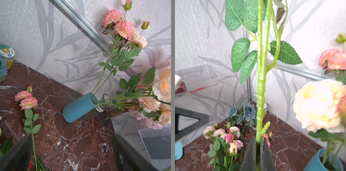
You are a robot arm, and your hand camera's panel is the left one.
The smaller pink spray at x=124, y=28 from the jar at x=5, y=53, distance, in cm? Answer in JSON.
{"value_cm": 51.3}
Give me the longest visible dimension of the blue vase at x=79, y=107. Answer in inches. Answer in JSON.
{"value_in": 8.6}
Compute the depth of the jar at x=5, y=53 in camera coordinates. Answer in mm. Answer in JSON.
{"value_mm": 446}
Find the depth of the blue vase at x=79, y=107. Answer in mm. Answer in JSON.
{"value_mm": 494}
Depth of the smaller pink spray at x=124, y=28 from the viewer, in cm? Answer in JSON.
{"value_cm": 35.4}
